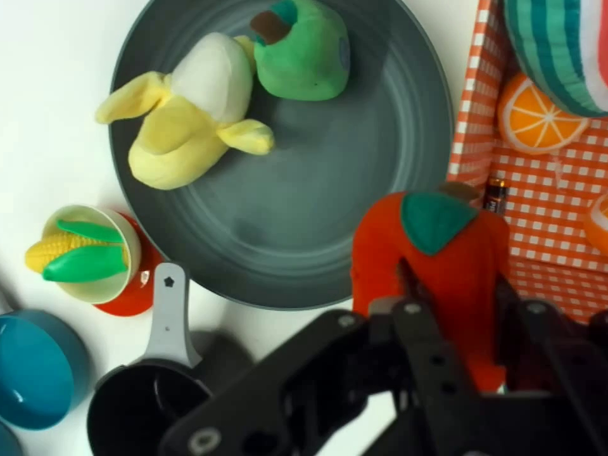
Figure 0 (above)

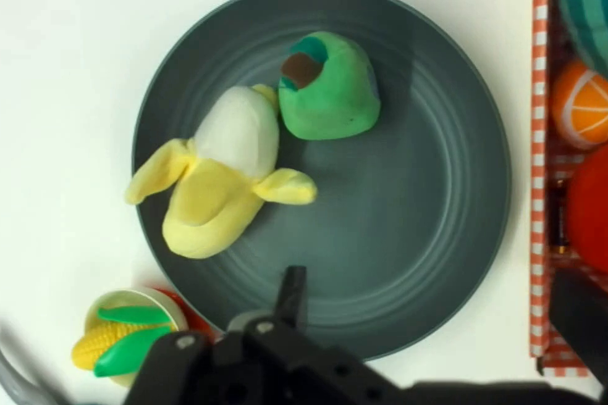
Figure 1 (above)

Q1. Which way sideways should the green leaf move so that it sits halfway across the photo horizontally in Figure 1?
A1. right

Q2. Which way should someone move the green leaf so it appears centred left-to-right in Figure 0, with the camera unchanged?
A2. right

